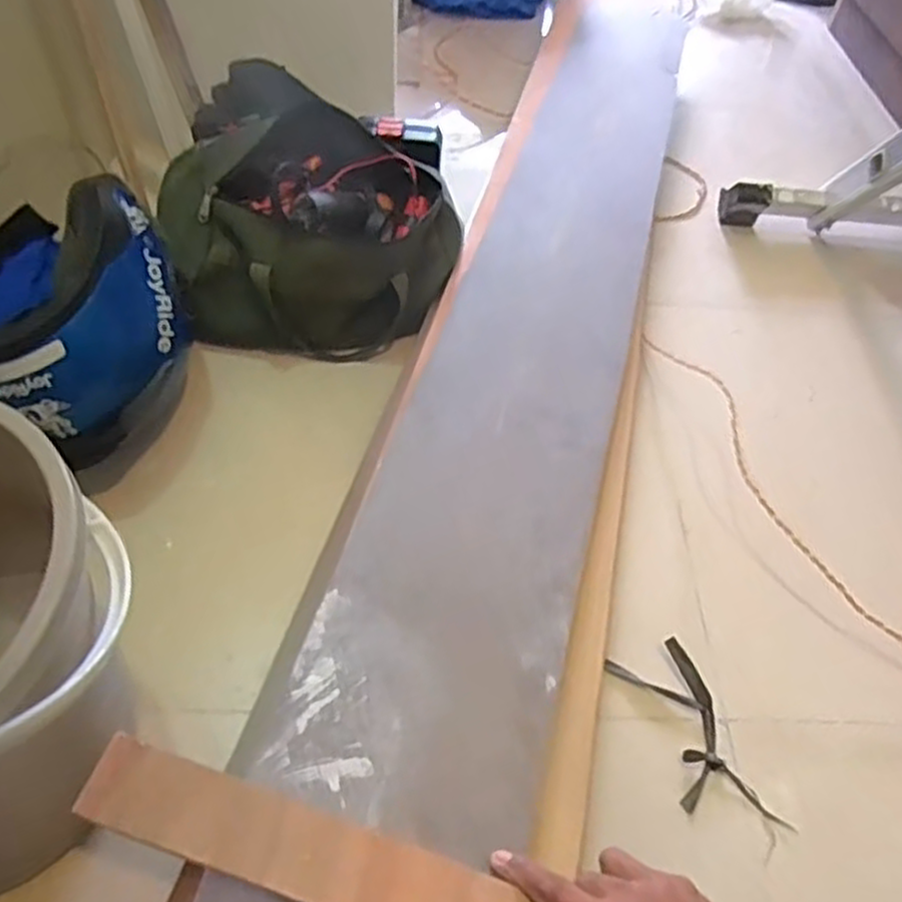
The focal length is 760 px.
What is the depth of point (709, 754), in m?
0.69
